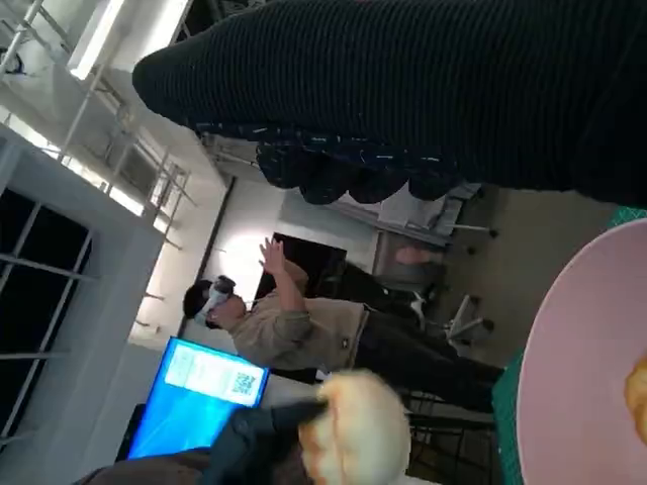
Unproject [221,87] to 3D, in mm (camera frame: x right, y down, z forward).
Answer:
(-21, -32, 84)

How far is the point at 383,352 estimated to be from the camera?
55.71 inches

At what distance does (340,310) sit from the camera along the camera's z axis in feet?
4.788

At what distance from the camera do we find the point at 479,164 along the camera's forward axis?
2.82 inches

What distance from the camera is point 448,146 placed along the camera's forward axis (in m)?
0.073

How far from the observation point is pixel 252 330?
1.440 metres

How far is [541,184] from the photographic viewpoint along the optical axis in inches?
2.73

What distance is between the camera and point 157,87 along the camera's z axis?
0.089 metres

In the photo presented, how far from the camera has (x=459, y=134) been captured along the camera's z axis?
70 millimetres

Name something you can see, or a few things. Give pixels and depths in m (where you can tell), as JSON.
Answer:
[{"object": "glove", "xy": [455, 92]}, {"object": "roll", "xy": [355, 434]}, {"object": "person", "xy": [293, 328], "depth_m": 1.332}]

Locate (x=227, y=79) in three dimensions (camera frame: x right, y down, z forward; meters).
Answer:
(-0.019, -0.033, 0.083)
